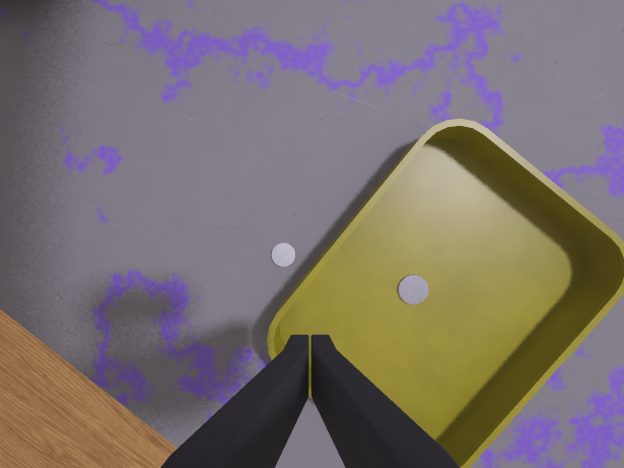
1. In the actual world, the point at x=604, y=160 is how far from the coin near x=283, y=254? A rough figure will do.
26 centimeters
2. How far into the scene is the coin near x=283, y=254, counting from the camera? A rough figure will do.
26 centimeters
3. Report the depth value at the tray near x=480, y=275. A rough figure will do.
26 centimeters
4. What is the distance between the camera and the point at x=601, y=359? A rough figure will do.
26 centimeters
